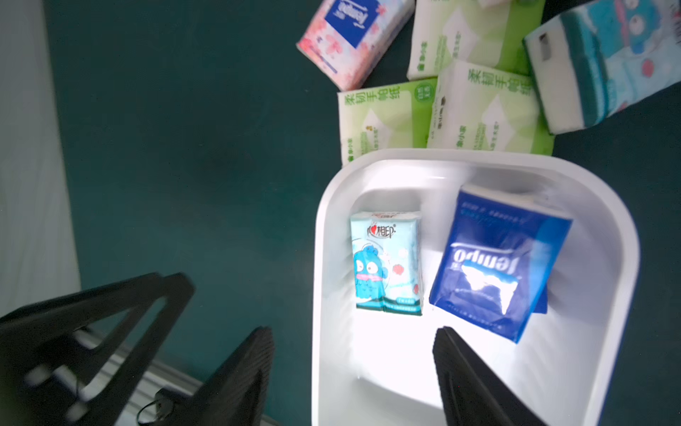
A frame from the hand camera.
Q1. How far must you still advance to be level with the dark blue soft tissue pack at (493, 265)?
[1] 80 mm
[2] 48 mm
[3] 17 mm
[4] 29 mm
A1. [2]

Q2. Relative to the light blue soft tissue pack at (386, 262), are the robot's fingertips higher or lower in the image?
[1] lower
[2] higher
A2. [1]

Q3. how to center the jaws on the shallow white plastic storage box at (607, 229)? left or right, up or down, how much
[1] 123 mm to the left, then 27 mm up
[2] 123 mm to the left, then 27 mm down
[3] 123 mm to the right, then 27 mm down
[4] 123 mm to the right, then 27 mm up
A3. [4]

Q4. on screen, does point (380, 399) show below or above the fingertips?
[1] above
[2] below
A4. [2]

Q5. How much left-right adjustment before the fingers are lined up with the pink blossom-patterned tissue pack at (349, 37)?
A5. 3 mm to the left

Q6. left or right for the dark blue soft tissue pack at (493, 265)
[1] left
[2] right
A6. [2]

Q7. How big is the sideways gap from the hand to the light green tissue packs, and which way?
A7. 16 mm to the right

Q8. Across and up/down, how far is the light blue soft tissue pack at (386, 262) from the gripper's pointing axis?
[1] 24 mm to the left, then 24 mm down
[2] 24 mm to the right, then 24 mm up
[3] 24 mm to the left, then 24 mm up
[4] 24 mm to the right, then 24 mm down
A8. [4]

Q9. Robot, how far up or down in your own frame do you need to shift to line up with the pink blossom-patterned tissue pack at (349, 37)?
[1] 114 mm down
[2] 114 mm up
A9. [2]

